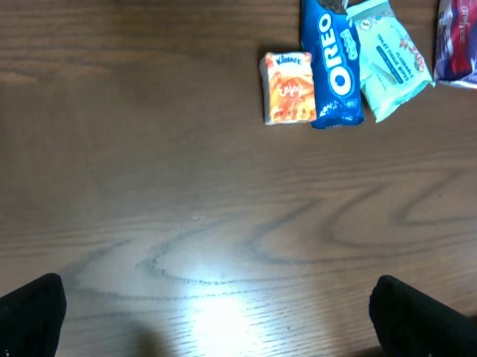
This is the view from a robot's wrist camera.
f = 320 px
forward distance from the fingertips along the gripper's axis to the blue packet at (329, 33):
30 cm
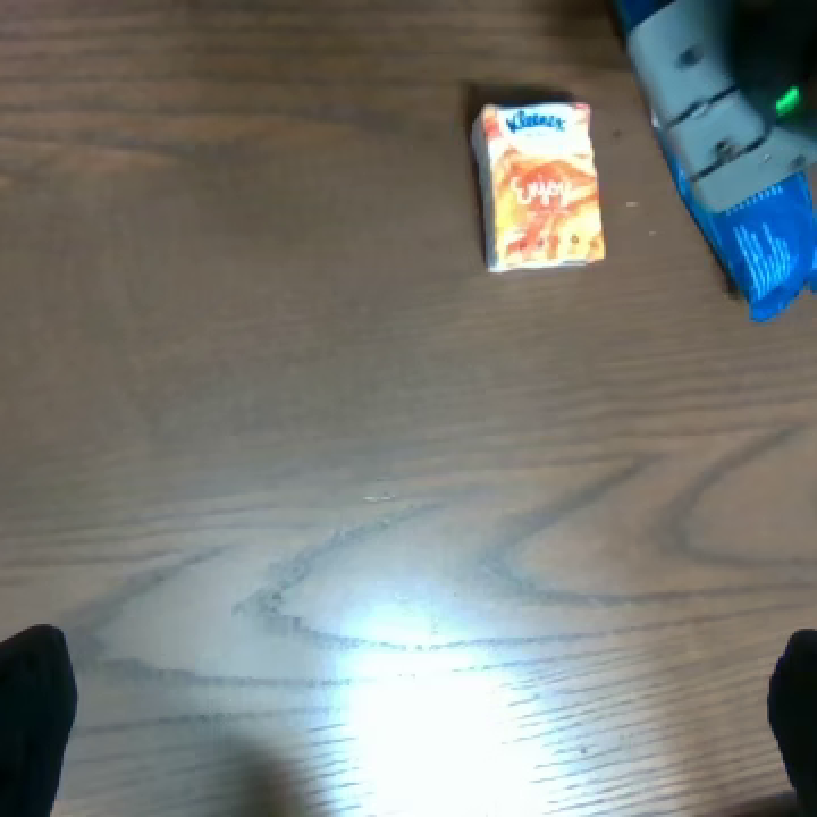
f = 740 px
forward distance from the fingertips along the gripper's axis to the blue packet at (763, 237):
29 cm
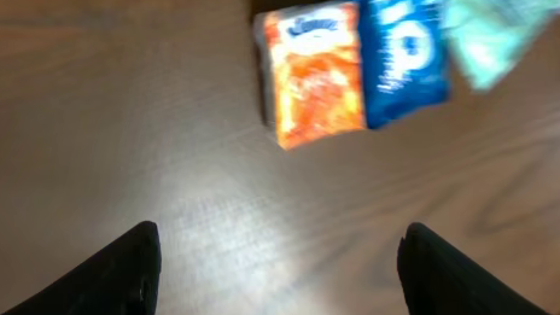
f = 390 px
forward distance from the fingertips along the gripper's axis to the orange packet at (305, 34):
12 cm
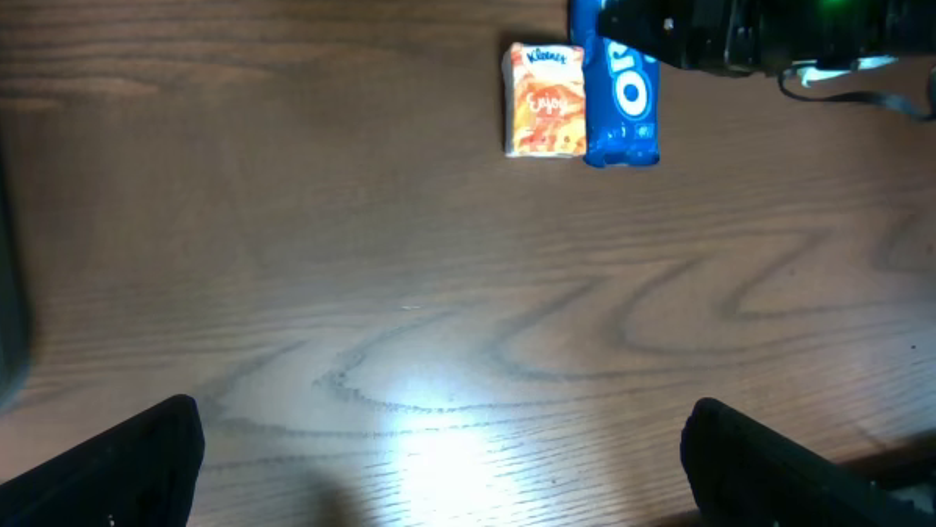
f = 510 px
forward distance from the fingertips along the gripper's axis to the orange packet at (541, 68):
28 cm
